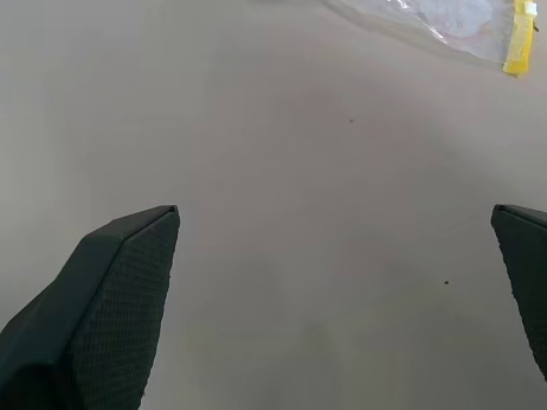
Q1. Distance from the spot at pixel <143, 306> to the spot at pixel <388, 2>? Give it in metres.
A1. Just about 0.212 meters.

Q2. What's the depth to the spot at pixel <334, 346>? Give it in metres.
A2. I'd say 0.130 meters.

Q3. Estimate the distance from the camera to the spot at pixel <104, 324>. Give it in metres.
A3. It's roughly 0.066 meters from the lens.

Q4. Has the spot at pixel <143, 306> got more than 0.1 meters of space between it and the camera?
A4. no

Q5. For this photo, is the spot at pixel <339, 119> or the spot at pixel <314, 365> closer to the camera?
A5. That's the spot at pixel <314, 365>.

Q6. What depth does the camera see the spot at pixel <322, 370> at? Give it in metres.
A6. It's roughly 0.125 meters from the lens.

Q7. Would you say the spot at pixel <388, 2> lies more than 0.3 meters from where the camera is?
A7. no

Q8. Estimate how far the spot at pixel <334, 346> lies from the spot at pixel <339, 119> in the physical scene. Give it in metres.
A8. Close to 0.096 meters.

